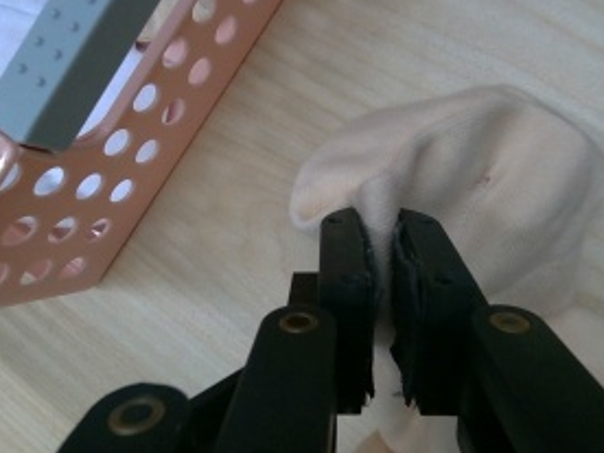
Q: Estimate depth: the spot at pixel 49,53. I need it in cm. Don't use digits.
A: Nine centimetres.
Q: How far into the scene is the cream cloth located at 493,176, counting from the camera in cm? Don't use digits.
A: Thirteen centimetres.
